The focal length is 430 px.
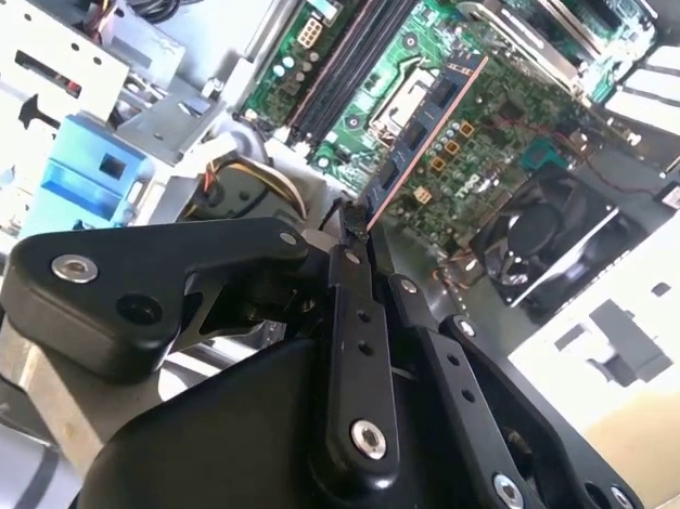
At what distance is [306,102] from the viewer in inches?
13.33

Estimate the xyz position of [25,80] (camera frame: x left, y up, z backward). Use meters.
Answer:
(0.149, 0.082, -0.200)

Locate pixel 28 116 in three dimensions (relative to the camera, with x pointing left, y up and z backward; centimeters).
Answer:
(15.3, 6.8, -20.8)

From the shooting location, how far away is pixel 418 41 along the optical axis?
33.2 cm

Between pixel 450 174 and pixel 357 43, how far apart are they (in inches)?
5.53

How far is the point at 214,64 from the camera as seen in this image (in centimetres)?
34.7

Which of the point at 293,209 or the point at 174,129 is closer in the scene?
the point at 174,129

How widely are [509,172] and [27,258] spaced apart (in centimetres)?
39.0

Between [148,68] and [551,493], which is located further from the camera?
[148,68]

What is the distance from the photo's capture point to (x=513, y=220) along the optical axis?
33.5 centimetres

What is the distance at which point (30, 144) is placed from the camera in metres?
0.215

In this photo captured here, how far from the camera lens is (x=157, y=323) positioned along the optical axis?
2.71 inches

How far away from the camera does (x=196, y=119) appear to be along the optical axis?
297mm

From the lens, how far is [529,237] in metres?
0.310

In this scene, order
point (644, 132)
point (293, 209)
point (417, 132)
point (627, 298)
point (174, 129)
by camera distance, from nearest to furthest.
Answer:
point (417, 132), point (174, 129), point (644, 132), point (293, 209), point (627, 298)

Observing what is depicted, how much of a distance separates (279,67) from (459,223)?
216mm

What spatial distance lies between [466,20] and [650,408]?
0.596m

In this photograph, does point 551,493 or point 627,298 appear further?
point 627,298

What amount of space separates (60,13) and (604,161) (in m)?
0.391

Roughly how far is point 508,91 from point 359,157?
0.135m

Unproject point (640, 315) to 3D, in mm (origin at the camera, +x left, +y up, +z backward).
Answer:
(-346, -71, -490)

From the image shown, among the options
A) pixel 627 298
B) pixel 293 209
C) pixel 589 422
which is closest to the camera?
pixel 293 209

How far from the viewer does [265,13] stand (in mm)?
330
